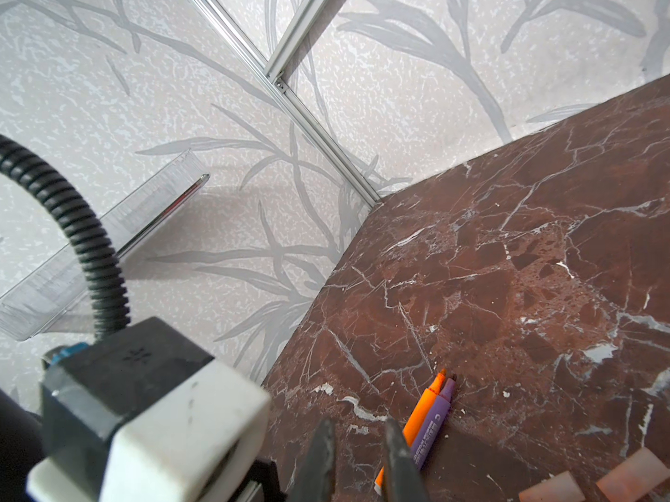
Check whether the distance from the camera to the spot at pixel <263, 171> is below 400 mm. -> Nope
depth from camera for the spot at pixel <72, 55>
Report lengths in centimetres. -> 61 cm
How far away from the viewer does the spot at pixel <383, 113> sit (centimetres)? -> 69 cm
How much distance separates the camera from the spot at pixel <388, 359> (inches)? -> 16 in
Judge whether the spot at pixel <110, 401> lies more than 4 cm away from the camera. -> Yep
